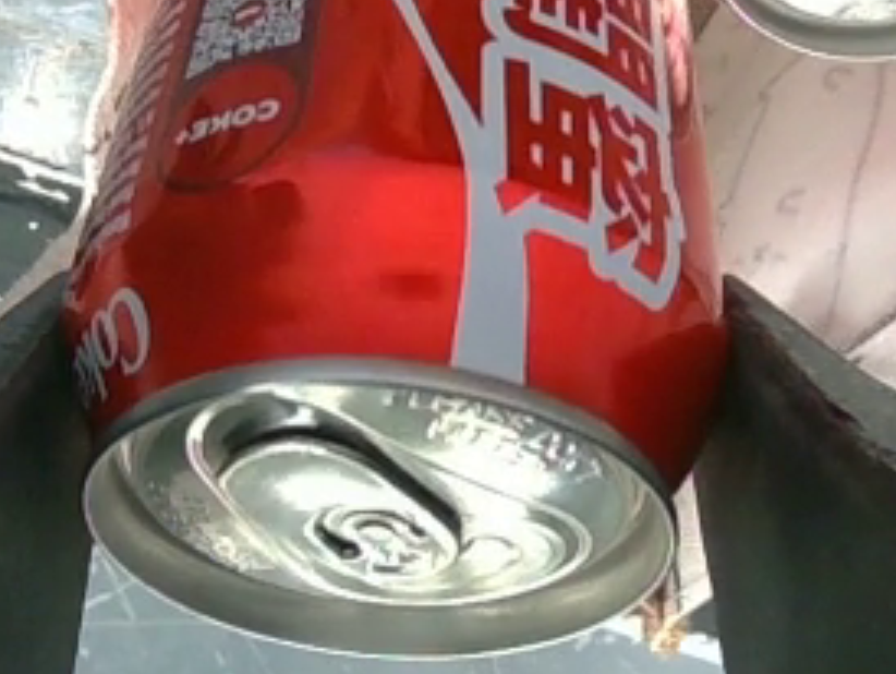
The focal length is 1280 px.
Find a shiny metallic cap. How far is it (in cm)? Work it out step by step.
Pixel: (328, 505)
Edges: (90, 486), (670, 531)
Apparent size = √((670 - 90)² + (531 - 486)²) = 582 px
Physical size ≈ 5.3 cm
Depth = focal length · physical size / apparent size = 1280 · 5.3 / 582 = 11.7 cm
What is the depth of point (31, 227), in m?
0.39
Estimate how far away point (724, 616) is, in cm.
12.7
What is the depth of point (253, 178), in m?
0.10
